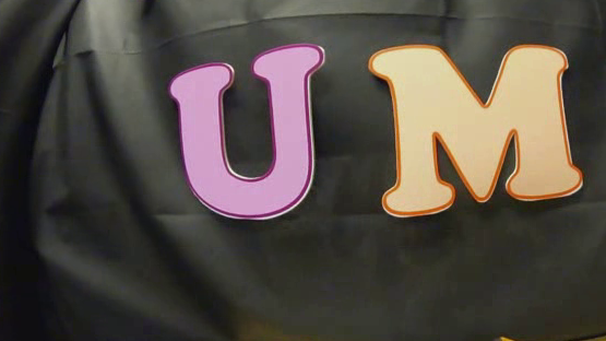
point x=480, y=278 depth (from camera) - 483 millimeters.
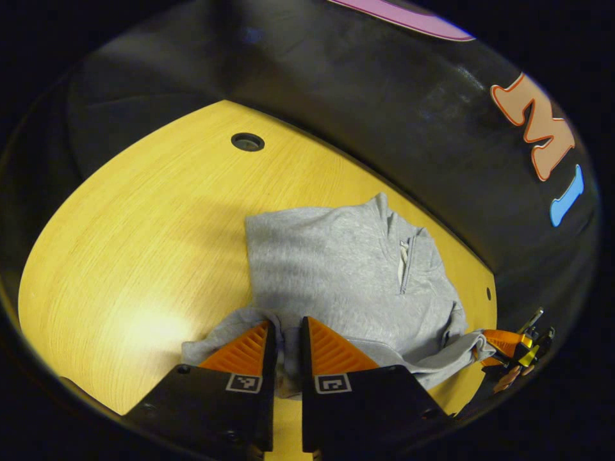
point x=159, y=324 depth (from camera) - 123 millimeters.
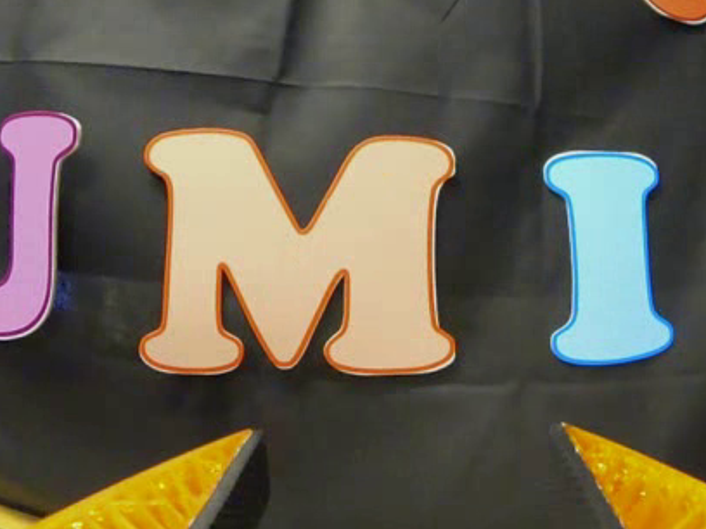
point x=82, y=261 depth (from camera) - 627 millimeters.
